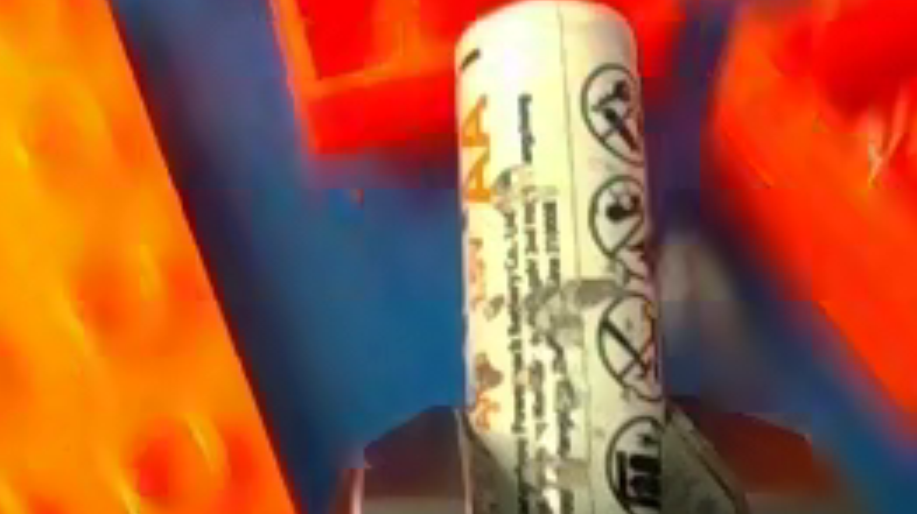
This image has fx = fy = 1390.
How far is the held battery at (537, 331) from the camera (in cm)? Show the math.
True span ~ 1.4 cm
Endpoints: (468, 334), (657, 328)
Span in the image = sqrt((657 - 468)**2 + (334 - 328)**2) = 189 px
Distance from the camera = focal length * true span / span in the image = 1390 * 1.4 / 189 = 10.3 cm
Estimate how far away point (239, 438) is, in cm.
10.7
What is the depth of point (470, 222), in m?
0.105
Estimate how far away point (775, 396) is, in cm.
12.1
